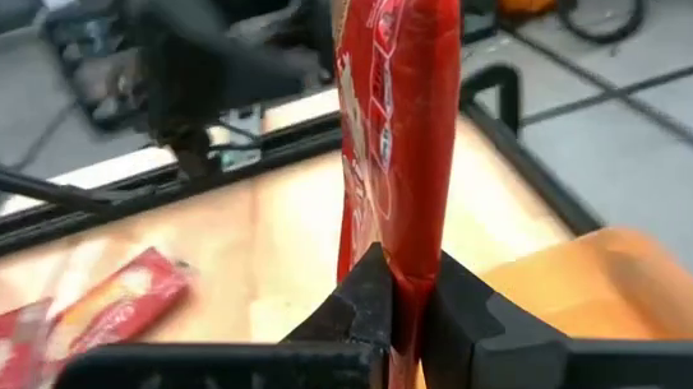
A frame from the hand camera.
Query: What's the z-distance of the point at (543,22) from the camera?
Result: The point at (543,22) sits about 103.7 inches away.
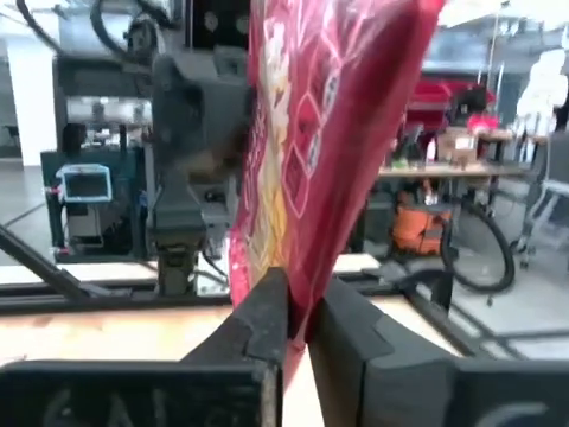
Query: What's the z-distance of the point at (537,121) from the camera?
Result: The point at (537,121) sits about 121.8 inches away.
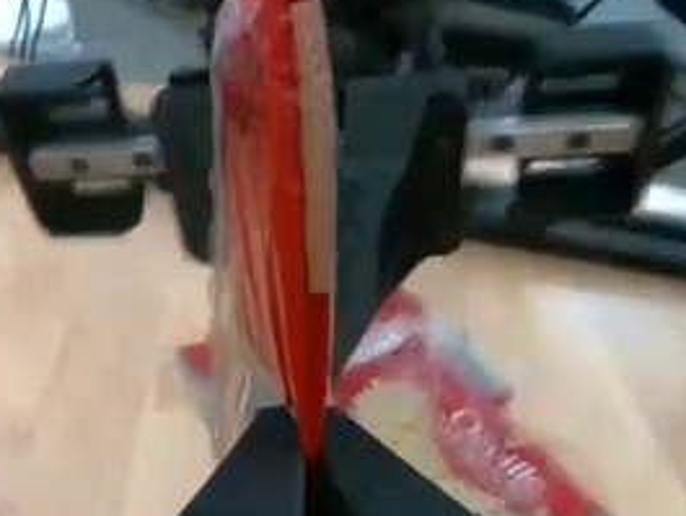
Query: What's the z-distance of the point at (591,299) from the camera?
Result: The point at (591,299) sits about 23.7 inches away.
